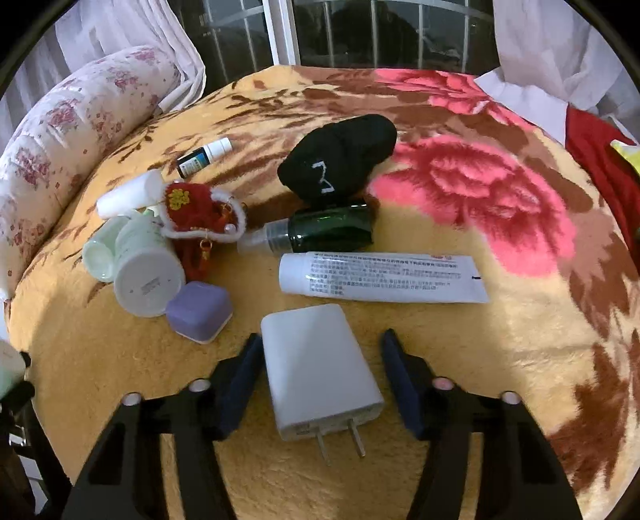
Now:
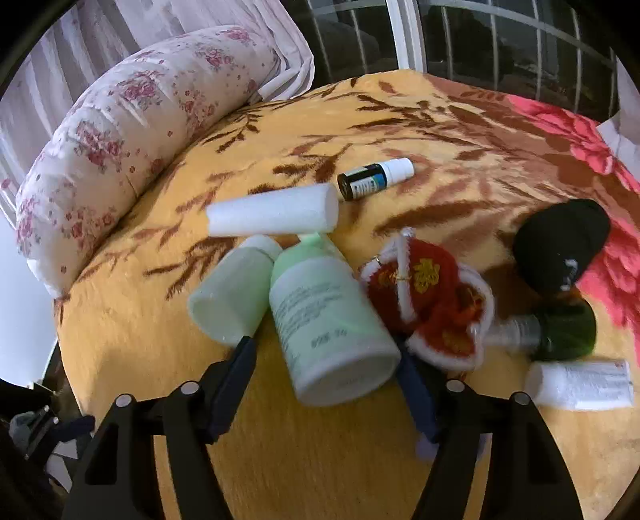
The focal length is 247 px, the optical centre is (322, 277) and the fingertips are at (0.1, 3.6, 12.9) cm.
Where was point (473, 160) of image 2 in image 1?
[297, 126]
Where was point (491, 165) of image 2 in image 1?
[313, 126]
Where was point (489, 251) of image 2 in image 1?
[274, 185]
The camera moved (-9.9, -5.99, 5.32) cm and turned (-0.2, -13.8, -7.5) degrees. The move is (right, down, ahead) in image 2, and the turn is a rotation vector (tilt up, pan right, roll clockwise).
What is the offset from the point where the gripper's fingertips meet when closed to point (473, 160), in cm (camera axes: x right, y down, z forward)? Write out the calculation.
Same point in image 1: (297, 126)
Lens distortion: too large to triangulate
Depth by eye: about 19.4 cm
Right of the camera: about 15.2 cm
Down from the camera: about -11.8 cm
From the fingertips = (right, down, depth) - fingertips = (15.2, -11.8, 19.4) - (0.1, 3.6, 12.9) = (15.1, -15.4, 6.5) cm
Between the fingers? no
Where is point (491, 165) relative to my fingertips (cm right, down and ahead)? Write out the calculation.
Same point in image 1: (313, 126)
Lens distortion: too large to triangulate
Depth by eye: about 18.4 cm
Right of the camera: about 16.9 cm
Down from the camera: about -11.2 cm
From the fingertips = (right, down, depth) - fingertips = (16.9, -11.2, 18.4) - (0.1, 3.6, 12.9) = (16.8, -14.8, 5.5) cm
Between the fingers? no
